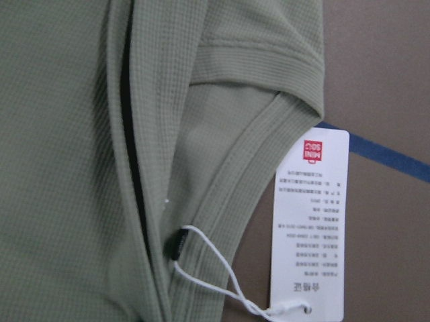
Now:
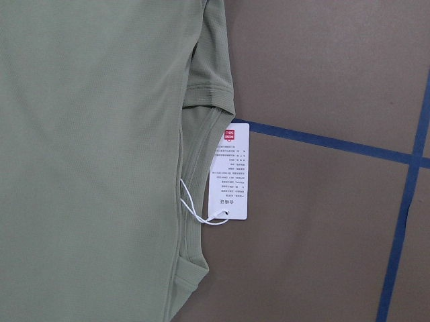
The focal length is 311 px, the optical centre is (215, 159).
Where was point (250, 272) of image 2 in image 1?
out of view
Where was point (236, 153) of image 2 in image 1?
[323, 189]
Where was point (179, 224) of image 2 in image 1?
out of view
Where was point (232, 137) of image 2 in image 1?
[318, 155]
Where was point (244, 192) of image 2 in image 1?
[338, 267]
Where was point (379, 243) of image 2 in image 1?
out of view
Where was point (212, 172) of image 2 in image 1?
[278, 225]
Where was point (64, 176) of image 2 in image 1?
out of view
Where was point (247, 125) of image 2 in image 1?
[346, 134]
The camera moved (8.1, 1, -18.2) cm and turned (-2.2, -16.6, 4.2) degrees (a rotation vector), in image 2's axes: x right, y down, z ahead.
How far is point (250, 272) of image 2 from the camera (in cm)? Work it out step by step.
Match in image 1: out of view, so can't triangulate
Depth ≈ 31.5 cm
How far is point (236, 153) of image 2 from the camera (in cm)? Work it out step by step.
Match in image 1: (323, 189)
Lens distortion: small
Corrected for the turn = (323, 189) rotated by (2.2, 16.6, -4.2) degrees = (440, 168)
Disparity in x = 440 − 236 = 204 px
Pixels from centre = 440 − 215 = 225 px
Depth = (focal length × move right − pixels from centre × move ahead) ÷ disparity = (311 × 8.1 − 225 × (-18.2)) ÷ 204 = (2519.1 − (-4095)) ÷ 204 = 6614.1 ÷ 204 = 32.4 cm
